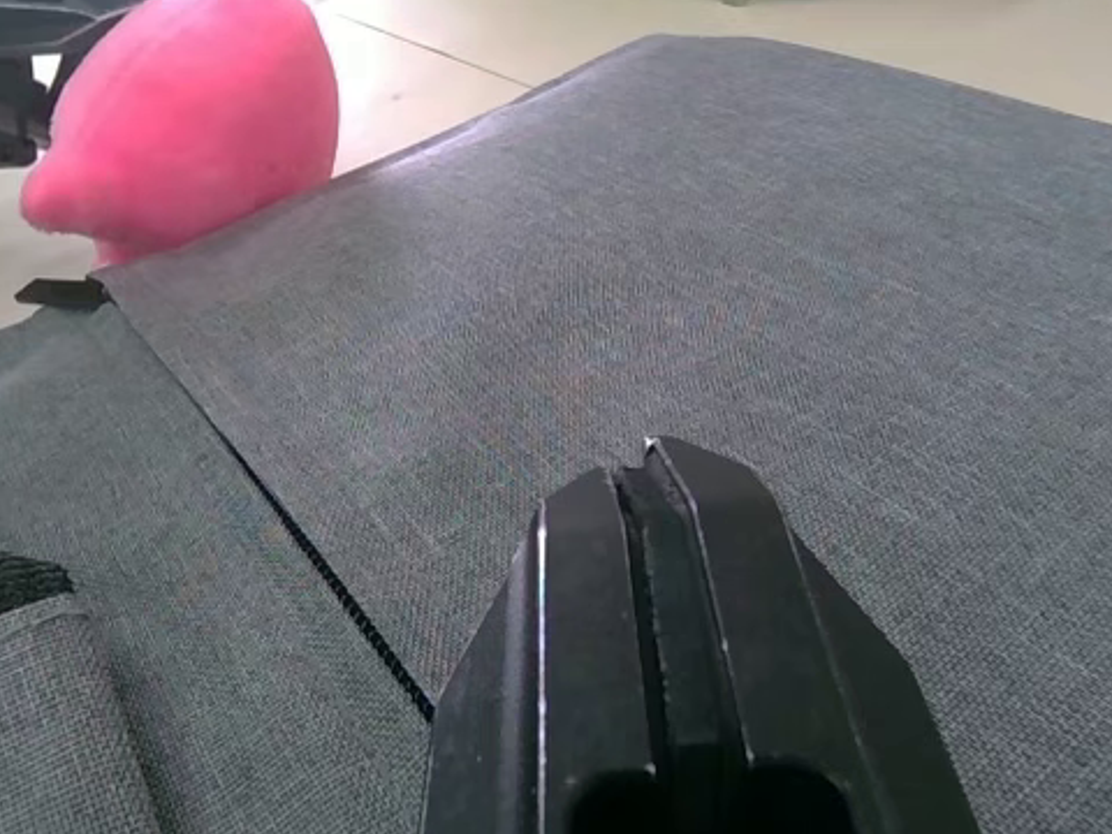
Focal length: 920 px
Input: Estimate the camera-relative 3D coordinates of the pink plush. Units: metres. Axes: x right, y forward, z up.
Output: (-0.083, 0.213, 0.068)
